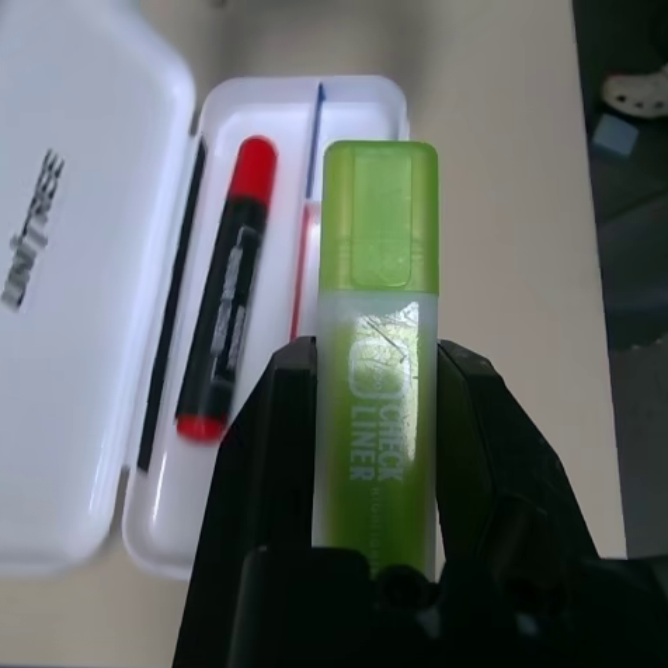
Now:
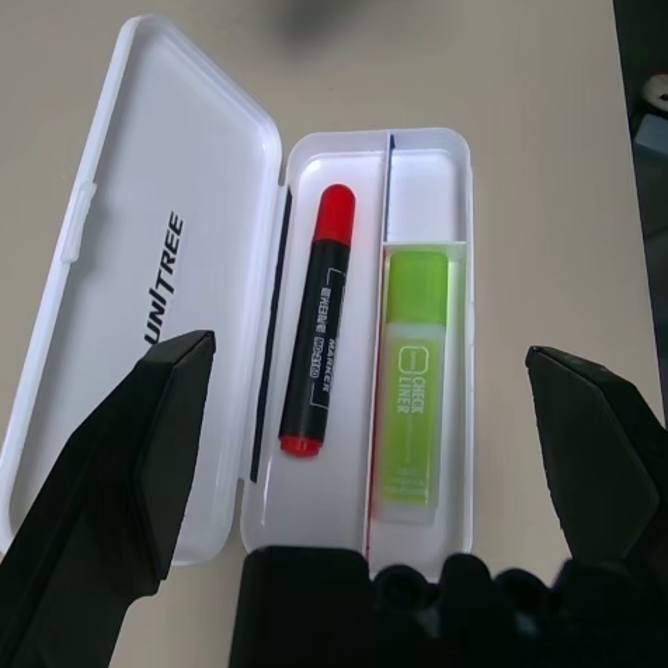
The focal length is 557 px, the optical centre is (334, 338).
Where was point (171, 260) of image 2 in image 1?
[46, 206]
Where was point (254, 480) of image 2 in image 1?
[145, 470]
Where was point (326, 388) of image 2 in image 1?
[232, 362]
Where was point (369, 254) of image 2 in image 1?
[291, 214]
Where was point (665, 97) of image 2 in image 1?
[622, 98]
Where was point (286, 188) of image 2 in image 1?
[199, 138]
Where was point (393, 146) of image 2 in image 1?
[323, 98]
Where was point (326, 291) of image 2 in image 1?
[236, 252]
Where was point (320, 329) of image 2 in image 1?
[228, 294]
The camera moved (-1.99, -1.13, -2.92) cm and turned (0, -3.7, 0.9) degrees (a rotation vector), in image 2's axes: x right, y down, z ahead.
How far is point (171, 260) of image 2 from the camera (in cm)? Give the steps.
Same point in image 1: (46, 206)
Lens distortion: small
Corrected for the turn = (46, 206) rotated by (0, 3.7, -0.9) degrees = (88, 214)
Parallax in x = 88 - 171 = -83 px
Pixels from centre = 88 - 334 = -246 px
Depth = (focal length × move right - pixels from centre × move ahead) / parallax = (557 × (-1.99) - (-246) × (-2.92)) / (-83) = (-1108.43 - 718.32) / (-83) = -1826.75 / (-83) = 22.0 cm
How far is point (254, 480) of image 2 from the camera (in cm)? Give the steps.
Same point in image 1: (145, 470)
Lens distortion: small
Corrected for the turn = (145, 470) rotated by (0, 3.7, -0.9) degrees = (186, 470)
Parallax in x = 186 - 254 = -68 px
Pixels from centre = 186 - 334 = -148 px
Depth = (focal length × move right - pixels from centre × move ahead) / parallax = (557 × (-1.99) - (-148) × (-2.92)) / (-68) = (-1108.43 - 432.16) / (-68) = -1540.59 / (-68) = 22.7 cm
